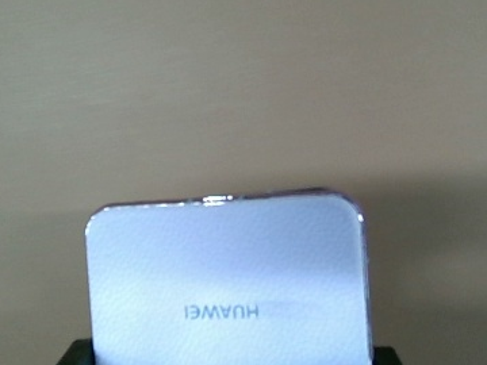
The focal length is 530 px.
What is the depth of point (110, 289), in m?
0.135
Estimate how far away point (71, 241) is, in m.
0.208
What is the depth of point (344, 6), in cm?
20.2
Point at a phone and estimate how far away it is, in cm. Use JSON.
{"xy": [232, 329], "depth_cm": 13.3}
